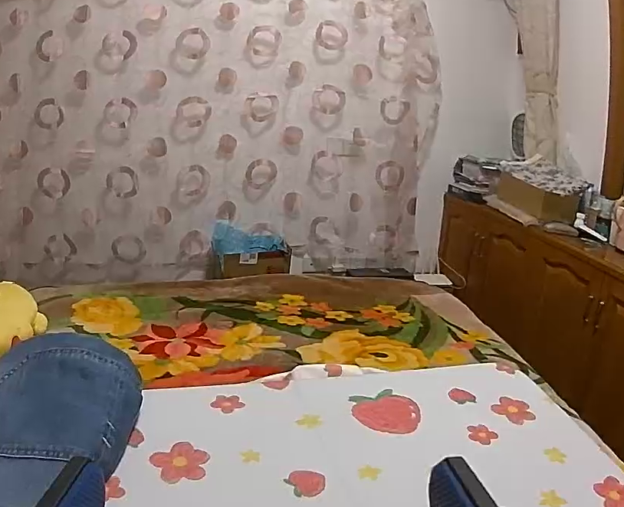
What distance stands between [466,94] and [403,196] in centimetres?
58.9

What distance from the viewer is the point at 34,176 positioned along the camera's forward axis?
1708mm

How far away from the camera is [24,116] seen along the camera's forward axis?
1.636 meters

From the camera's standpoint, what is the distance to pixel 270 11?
178.3 cm

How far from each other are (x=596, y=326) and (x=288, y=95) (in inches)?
56.36

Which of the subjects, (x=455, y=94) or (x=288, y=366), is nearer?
(x=288, y=366)

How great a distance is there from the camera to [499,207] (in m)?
1.833

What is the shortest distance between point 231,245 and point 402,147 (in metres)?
0.864

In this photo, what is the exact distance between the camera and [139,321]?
1.111m

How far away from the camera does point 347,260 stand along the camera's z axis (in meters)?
2.111

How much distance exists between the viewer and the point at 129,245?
6.168 feet

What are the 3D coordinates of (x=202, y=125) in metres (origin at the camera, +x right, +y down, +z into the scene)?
(-0.427, -0.532, 1.849)

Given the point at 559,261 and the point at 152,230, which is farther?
the point at 152,230

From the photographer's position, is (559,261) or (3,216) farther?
(3,216)

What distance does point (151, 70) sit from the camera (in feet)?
5.686

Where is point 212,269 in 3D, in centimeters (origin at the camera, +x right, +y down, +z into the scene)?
(-41.0, 6.1, 194.2)

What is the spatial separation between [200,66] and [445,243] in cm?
132.4
